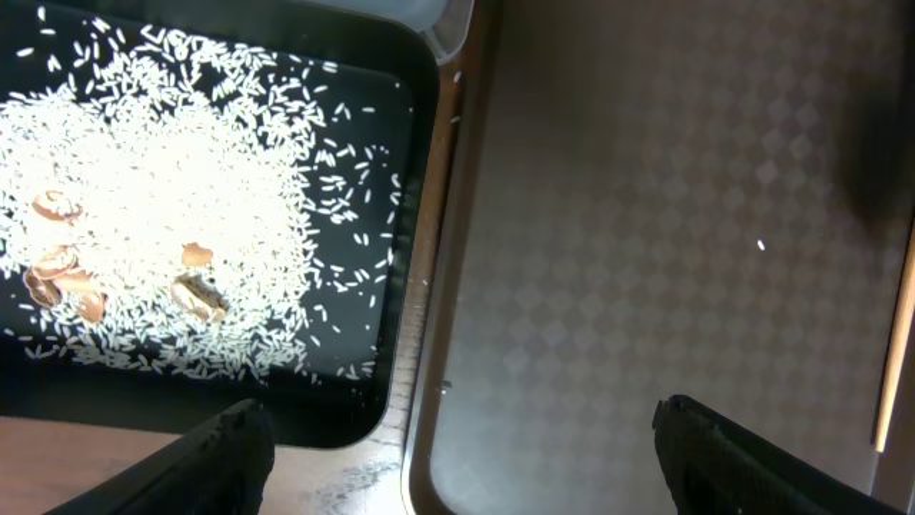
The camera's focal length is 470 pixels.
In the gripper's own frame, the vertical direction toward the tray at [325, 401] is down.
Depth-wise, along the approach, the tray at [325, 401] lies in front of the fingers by 4.4 inches.
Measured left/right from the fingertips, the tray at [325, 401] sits 2.7 inches to the left.
